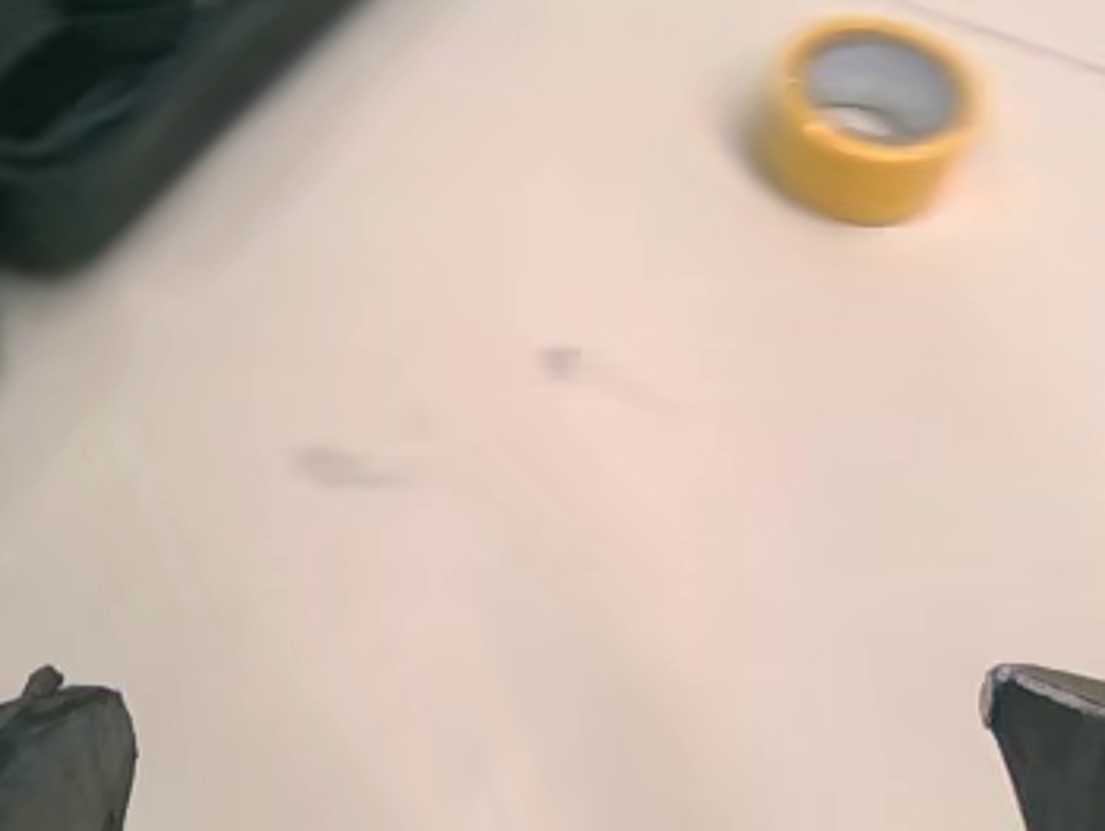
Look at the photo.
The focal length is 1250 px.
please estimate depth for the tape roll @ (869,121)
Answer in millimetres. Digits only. 269
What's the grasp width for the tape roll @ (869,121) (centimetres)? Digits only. 4.2
